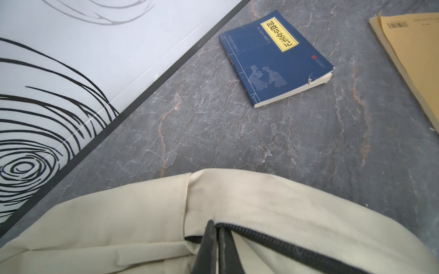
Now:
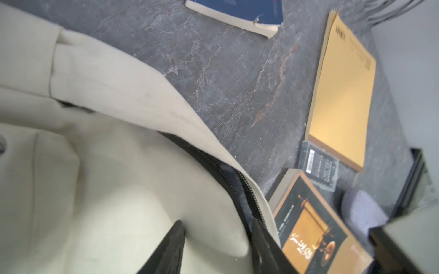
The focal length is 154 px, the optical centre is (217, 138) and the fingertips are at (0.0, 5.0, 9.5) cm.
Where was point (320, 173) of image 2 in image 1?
out of view
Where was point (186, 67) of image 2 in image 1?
[275, 147]
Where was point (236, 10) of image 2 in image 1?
[290, 85]
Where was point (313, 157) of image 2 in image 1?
out of view
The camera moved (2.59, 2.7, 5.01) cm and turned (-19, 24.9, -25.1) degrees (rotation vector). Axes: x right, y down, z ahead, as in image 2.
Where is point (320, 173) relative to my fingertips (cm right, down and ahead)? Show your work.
Match in image 1: out of view, so can't triangulate
Estimated depth ~ 25.0 cm
Right of the camera ~ 16.7 cm
Down from the camera ~ 5.3 cm
From the fingertips = (right, down, depth) - fingertips = (16.7, 5.3, 25.0) - (0.0, 5.0, 9.5) = (16.7, 0.3, 15.5) cm
Between the fingers? no
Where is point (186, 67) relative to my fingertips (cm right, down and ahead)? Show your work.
Match in image 1: (275, 147)
Lens distortion: small, but non-square pixels can throw off triangulation
Estimated depth ~ 17.6 cm
Right of the camera ~ -3.7 cm
Down from the camera ~ -7.7 cm
From the fingertips = (right, down, depth) - fingertips = (-3.7, -7.7, 17.6) - (0.0, 5.0, 9.5) = (-3.7, -12.7, 8.1) cm
Between the fingers? no
